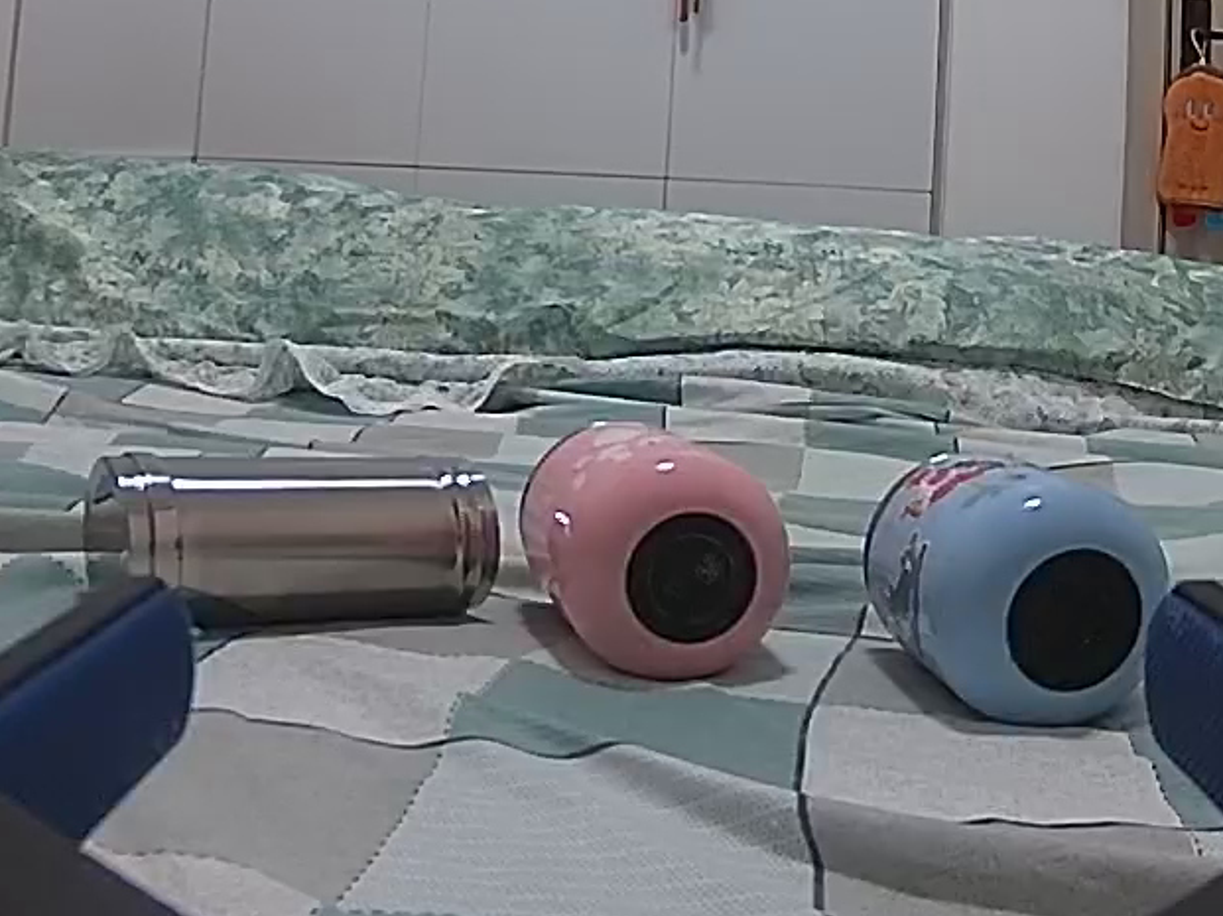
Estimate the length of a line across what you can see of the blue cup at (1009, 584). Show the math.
Physical size ≈ 7.7 cm
Edges: (970, 709), (1046, 471)
Apparent size = √((1046 − 970)² + (709 − 471)²) = 250 px
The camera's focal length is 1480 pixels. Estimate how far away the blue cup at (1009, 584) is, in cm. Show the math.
Distance = focal length × physical size / apparent size = 1480 × 7.7 / 250 = 45.6 cm
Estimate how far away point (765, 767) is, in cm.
36.9
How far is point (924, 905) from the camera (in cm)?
28.2
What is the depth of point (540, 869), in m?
0.30
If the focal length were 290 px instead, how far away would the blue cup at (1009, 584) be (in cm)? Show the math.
Distance = focal length × physical size / apparent size = 290 × 7.7 / 250 = 8.9 cm
